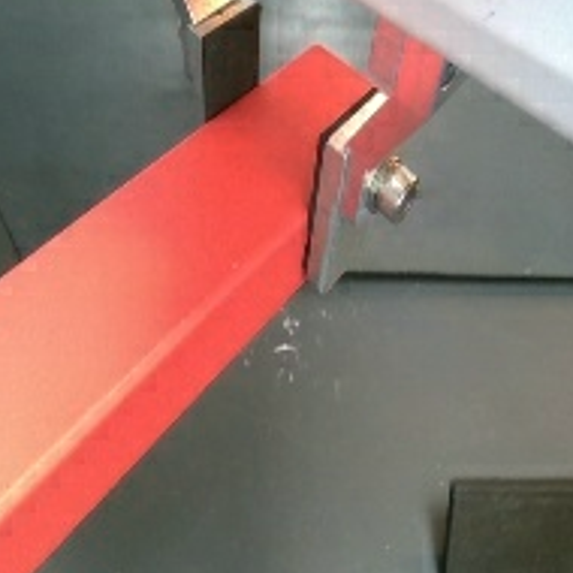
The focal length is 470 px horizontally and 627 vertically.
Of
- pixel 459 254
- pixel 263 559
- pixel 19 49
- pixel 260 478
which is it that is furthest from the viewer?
pixel 459 254

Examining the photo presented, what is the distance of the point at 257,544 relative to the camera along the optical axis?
239 millimetres

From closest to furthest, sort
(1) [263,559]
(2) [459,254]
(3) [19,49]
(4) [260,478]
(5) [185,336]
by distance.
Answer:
(5) [185,336], (1) [263,559], (4) [260,478], (3) [19,49], (2) [459,254]

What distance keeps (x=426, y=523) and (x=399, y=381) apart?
6.5 centimetres

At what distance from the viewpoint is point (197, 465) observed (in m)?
0.254

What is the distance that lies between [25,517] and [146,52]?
247 mm

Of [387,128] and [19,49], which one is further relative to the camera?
[19,49]

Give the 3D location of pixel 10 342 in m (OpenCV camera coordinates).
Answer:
(-0.068, 0.010, 0.110)

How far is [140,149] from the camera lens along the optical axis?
0.297 metres

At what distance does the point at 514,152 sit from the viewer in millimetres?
330

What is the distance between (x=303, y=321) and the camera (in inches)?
12.18

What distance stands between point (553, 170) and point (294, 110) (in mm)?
247

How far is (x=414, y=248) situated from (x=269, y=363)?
0.381 feet

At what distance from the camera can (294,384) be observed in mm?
286

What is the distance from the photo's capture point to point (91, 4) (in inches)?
11.22

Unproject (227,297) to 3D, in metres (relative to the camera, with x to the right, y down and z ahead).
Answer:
(-0.016, 0.002, 0.126)

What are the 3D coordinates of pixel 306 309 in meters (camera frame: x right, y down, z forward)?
(0.012, 0.011, 0.314)

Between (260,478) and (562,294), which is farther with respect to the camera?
(562,294)

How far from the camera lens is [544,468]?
0.280 metres

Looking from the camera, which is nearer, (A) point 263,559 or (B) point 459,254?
(A) point 263,559

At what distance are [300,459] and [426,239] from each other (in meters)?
0.144

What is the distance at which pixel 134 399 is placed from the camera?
11.1 cm

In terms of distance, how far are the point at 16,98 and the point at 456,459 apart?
31.3 centimetres
